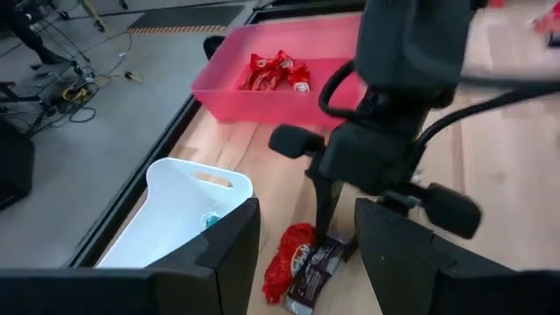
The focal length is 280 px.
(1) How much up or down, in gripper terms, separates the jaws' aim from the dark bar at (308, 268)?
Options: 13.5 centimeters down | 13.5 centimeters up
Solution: 13.5 centimeters down
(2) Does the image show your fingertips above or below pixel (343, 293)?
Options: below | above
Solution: above
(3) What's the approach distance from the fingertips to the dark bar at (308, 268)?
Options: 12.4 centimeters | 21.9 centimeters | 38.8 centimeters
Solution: 12.4 centimeters
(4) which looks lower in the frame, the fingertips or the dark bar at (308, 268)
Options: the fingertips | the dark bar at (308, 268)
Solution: the dark bar at (308, 268)
